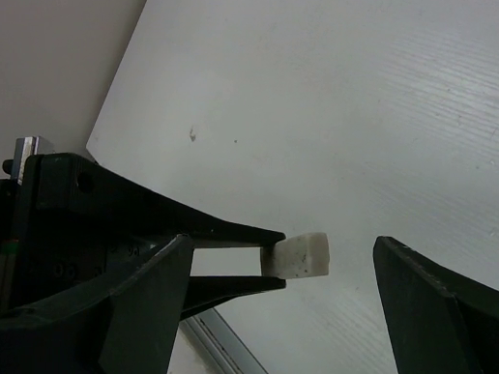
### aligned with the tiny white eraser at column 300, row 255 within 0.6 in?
No.

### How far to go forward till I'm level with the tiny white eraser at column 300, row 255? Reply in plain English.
In the pointing direction, the distance still to close between the jaws and the tiny white eraser at column 300, row 255 is 0.6 in.

